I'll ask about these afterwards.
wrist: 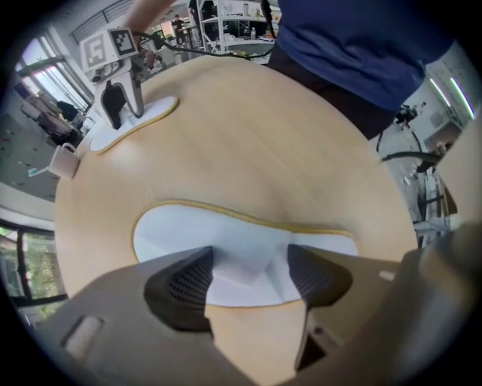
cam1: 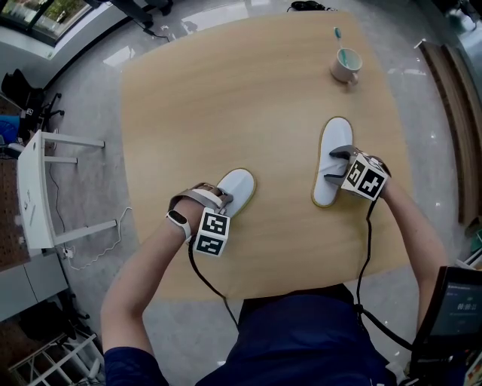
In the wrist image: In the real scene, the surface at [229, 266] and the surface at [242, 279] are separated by 2 centimetres, point to point.
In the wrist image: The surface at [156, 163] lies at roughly 14 centimetres from the camera.
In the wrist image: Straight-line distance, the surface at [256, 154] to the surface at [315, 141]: 11 centimetres.
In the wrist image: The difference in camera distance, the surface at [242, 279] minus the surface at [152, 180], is -4 centimetres.
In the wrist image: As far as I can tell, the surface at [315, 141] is 16 centimetres from the camera.
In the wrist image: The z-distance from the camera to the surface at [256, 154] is 14 centimetres.
